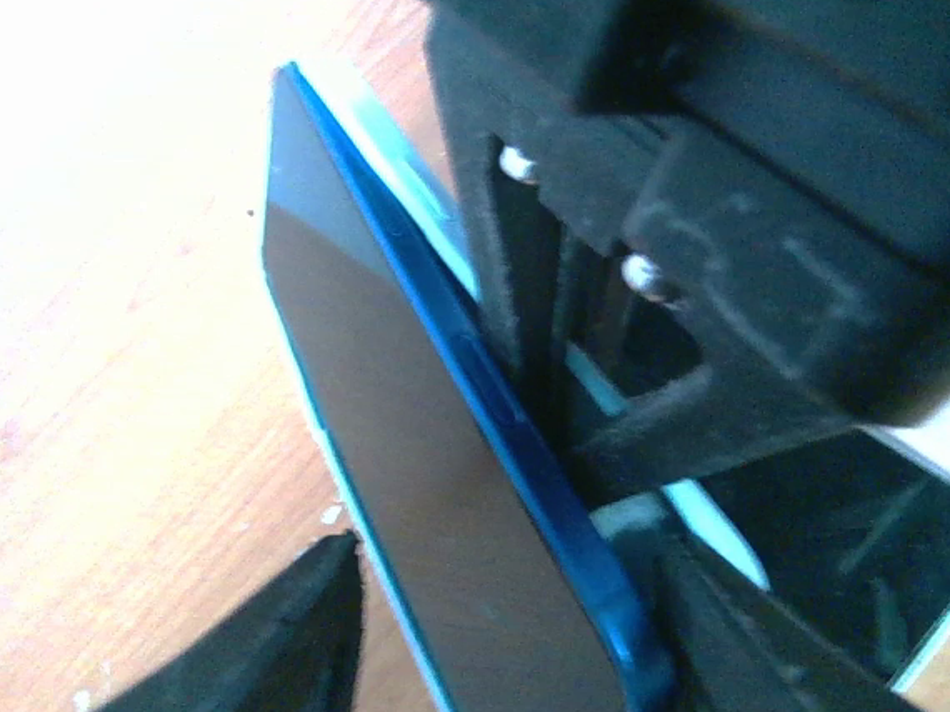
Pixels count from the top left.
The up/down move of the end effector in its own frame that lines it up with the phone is 7 mm down.
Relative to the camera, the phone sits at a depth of 98 mm.
